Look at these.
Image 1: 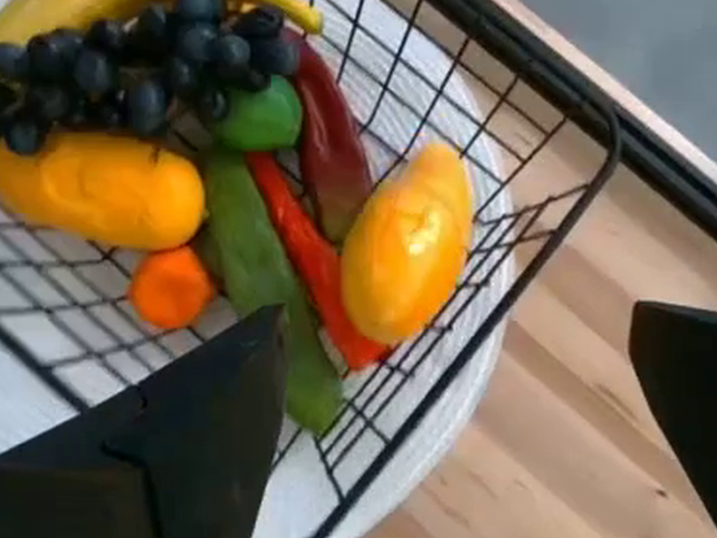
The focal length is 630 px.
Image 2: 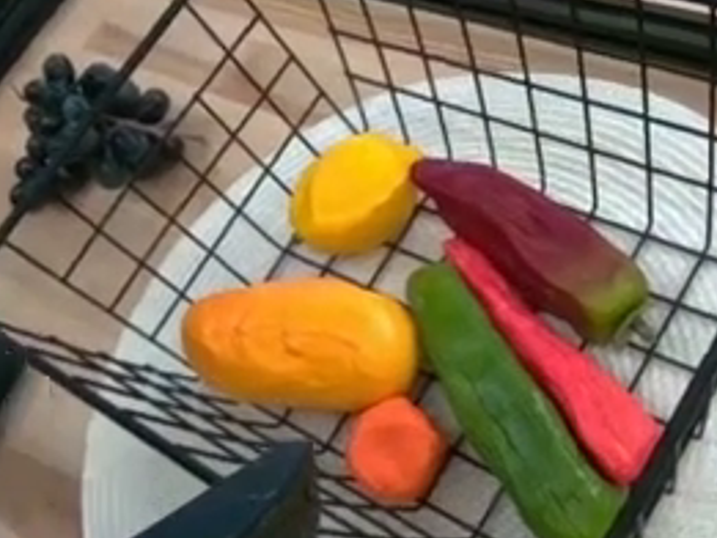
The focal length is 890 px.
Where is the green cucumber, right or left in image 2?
right

